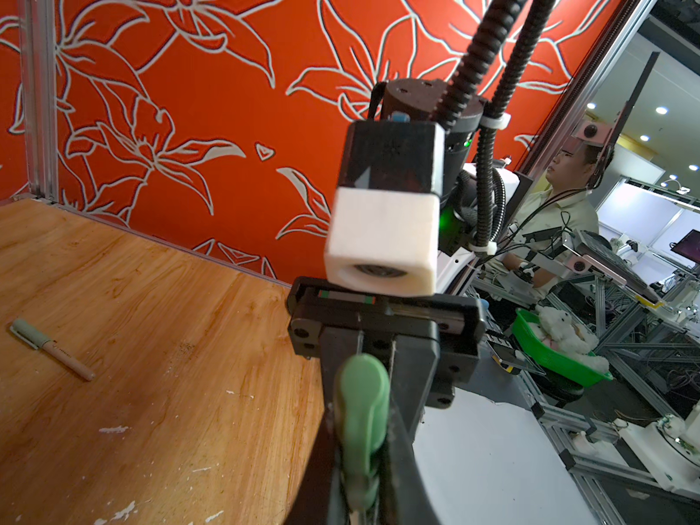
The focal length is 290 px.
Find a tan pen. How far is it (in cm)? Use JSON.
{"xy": [22, 330], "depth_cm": 39.3}
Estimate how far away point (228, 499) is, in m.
0.346
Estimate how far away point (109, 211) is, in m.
0.717
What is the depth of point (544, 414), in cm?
69.7
